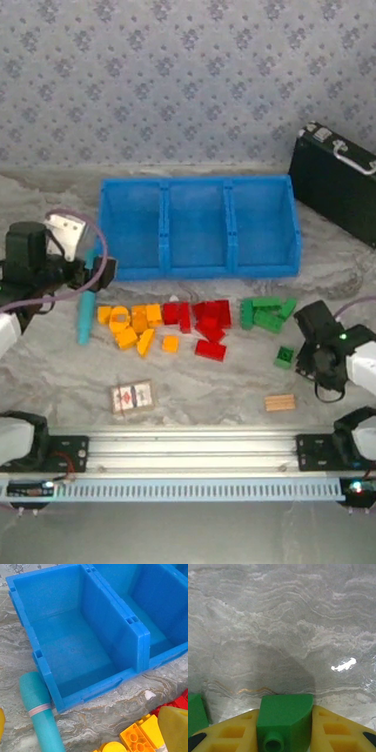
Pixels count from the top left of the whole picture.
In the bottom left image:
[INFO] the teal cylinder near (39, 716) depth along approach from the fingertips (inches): 4.0
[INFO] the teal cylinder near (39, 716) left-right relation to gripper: left
